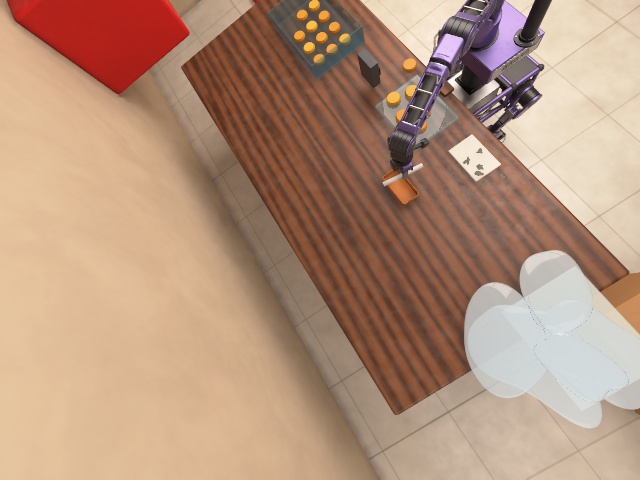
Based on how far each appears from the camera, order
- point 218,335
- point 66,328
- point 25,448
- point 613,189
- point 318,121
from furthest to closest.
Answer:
point 613,189
point 318,121
point 218,335
point 66,328
point 25,448

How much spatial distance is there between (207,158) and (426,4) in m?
2.062

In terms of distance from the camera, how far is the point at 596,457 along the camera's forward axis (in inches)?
62.80

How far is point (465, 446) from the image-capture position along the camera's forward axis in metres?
1.752

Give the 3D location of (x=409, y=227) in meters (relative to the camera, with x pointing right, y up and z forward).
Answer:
(0.382, 0.053, 1.331)

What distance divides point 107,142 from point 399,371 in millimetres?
1680

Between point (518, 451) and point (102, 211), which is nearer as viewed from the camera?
point (102, 211)

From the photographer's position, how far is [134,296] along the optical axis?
1.039m

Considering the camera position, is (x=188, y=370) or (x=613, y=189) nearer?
(x=188, y=370)

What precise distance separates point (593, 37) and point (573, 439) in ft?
7.834

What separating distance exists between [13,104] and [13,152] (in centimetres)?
27.5

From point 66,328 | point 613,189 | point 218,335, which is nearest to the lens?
point 66,328

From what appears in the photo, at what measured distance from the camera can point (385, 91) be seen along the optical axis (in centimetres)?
147.8

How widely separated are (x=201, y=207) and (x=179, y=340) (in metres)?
1.108

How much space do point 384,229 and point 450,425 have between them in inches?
50.40

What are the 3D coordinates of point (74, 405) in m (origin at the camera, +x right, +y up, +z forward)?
(-0.542, -0.365, 0.688)

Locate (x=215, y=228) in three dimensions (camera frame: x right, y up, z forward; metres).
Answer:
(-0.669, 0.074, 1.999)

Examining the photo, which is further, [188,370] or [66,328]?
[188,370]

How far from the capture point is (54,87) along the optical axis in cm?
139.1

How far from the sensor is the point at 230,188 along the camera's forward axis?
2489mm

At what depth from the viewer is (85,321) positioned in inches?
32.79

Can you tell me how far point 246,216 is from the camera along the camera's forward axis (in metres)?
2.402

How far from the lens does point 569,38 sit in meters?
2.015
